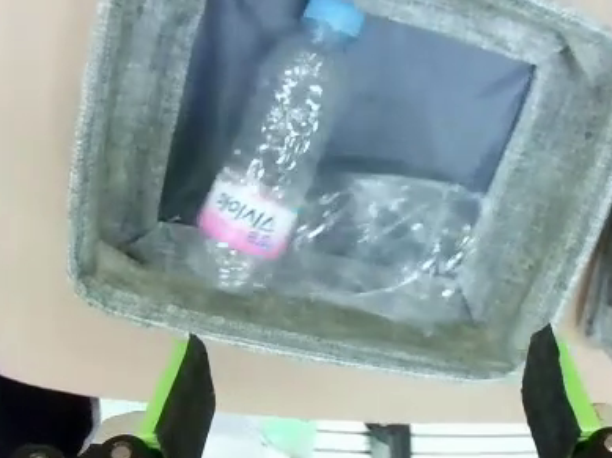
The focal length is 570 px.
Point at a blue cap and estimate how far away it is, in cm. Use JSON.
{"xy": [331, 10], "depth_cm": 30.8}
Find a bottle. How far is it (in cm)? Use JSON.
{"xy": [246, 219], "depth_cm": 30.7}
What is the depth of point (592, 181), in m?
0.31
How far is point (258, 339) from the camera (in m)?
0.32
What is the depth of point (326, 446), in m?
0.62
